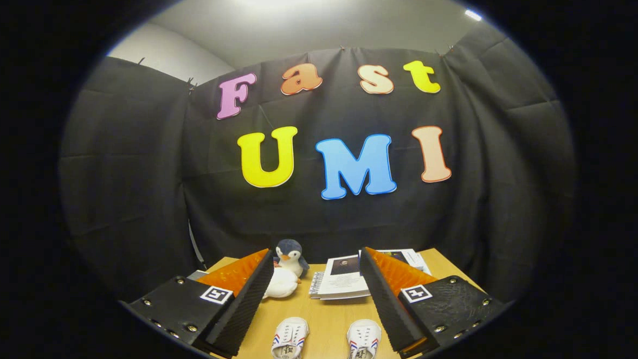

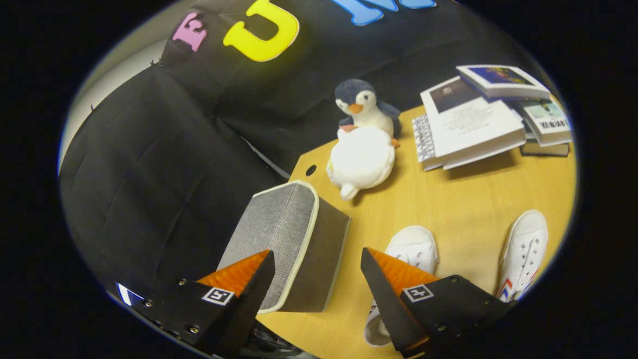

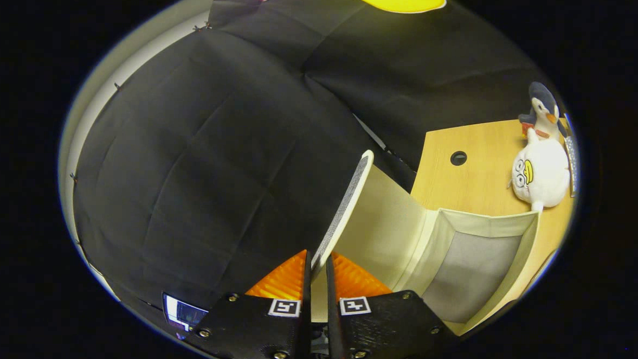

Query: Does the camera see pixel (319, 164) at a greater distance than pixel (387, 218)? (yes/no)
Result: yes
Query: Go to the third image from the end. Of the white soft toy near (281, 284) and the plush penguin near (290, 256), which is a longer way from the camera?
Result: the plush penguin
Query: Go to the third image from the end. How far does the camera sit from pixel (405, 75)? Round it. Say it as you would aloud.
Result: seventy-five centimetres
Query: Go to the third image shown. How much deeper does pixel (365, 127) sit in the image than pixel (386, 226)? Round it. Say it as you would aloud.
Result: seventy-three centimetres
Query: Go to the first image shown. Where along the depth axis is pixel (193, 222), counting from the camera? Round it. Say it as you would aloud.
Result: ninety-eight centimetres
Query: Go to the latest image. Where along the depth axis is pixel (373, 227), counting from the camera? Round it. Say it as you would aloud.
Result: nineteen centimetres
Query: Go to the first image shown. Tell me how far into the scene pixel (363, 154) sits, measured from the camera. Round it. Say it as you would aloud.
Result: seventy-nine centimetres
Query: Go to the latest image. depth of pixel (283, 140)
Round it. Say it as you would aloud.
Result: seventy-one centimetres
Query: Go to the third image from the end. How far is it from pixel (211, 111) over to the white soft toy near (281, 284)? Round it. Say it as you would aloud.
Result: one hundred twenty-two centimetres
